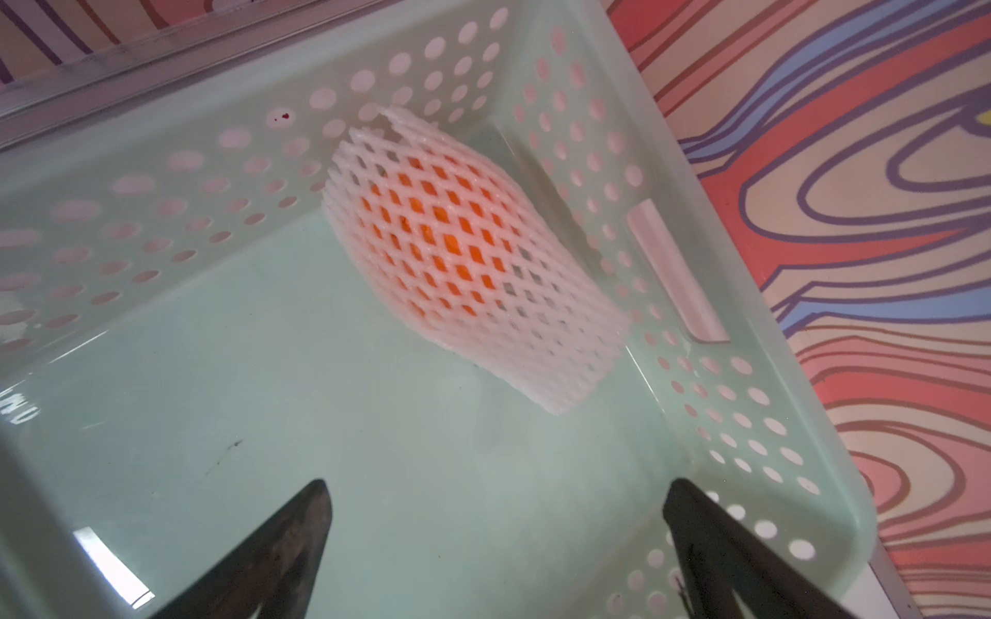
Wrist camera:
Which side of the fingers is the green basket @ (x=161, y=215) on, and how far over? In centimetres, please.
11.1 cm left.
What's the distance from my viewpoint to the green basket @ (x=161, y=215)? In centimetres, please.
Its depth is about 11.4 cm.
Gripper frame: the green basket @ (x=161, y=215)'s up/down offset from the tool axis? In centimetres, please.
Nudge it 6.1 cm up.
